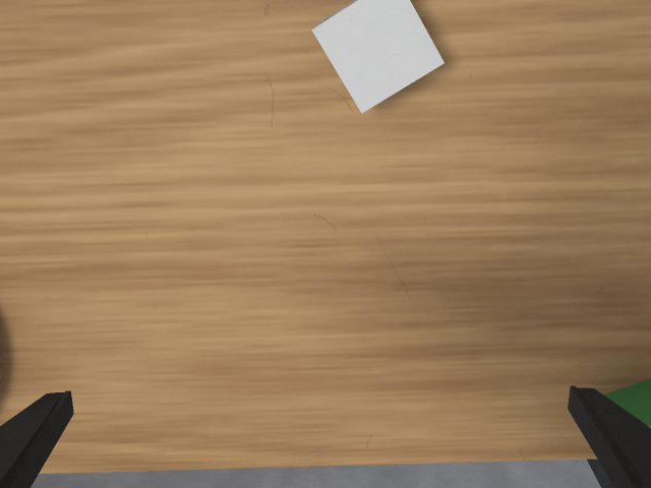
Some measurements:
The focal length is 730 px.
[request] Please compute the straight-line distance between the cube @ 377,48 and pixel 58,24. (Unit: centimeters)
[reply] About 14.9 cm, straight-line.
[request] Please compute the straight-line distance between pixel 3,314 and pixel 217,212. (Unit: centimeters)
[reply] About 12.7 cm, straight-line.
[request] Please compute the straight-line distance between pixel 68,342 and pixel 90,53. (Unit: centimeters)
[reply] About 15.1 cm, straight-line.
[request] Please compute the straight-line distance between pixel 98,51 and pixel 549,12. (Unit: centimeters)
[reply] About 20.7 cm, straight-line.
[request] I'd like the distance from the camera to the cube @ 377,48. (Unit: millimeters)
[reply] I'd say 298 mm.
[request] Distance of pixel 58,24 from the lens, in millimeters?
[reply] 336 mm.
